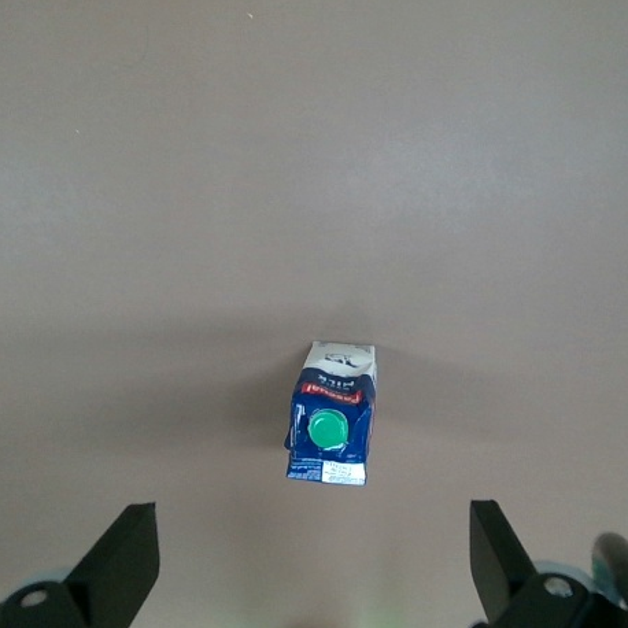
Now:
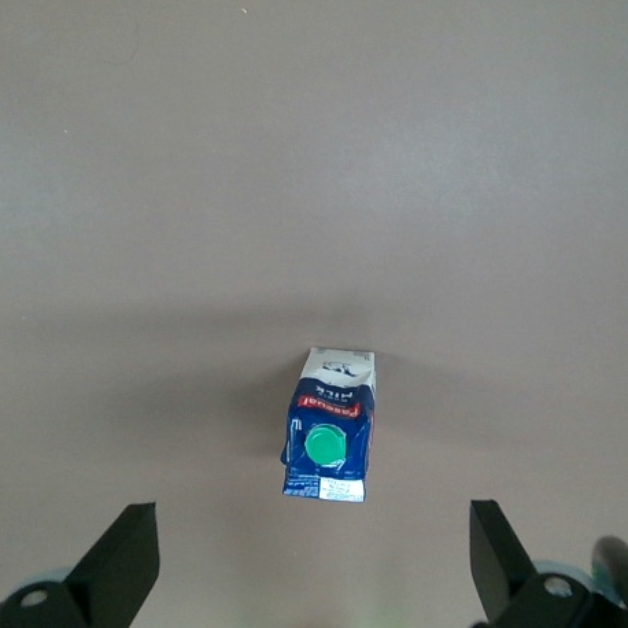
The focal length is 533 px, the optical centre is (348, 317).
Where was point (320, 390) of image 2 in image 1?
[322, 378]
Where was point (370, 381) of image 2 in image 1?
[371, 372]
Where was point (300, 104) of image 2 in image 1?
[304, 105]
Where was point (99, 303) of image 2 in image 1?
[107, 298]
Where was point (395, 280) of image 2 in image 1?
[395, 275]
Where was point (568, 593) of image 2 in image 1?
on the gripper
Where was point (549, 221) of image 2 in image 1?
[545, 218]
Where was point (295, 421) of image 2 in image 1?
[299, 406]
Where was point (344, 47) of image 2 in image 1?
[347, 50]
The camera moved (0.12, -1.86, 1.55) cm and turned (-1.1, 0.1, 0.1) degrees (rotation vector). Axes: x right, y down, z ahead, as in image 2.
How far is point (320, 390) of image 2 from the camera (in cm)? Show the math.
Same point in image 1: (322, 378)
Lens distortion: small
With the camera's turn undone = (322, 378) rotated by (1.1, -0.1, -0.1) degrees = (321, 368)
Parallax in y = 368 - 390 = -22 px
Pixels from centre = 368 - 317 = 51 px
Depth = (focal length * move down - pixels from centre * move ahead) / parallax = (533 * (-1.86) - 51 * 1.55) / (-22) = (-991.38 - 79.05) / (-22) = -1070.43 / (-22) = 48.7 cm
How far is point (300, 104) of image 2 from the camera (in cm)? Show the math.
Same point in image 1: (304, 105)
Lens distortion: small
With the camera's turn undone = (304, 105) rotated by (1.1, -0.1, -0.1) degrees = (302, 93)
Parallax in y = 93 - 104 = -11 px
Pixels from centre = 93 - 317 = -224 px
Depth = (focal length * move down - pixels from centre * move ahead) / parallax = (533 * (-1.86) - (-224) * 1.55) / (-11) = (-991.38 - (-347.2)) / (-11) = -644.18 / (-11) = 58.6 cm
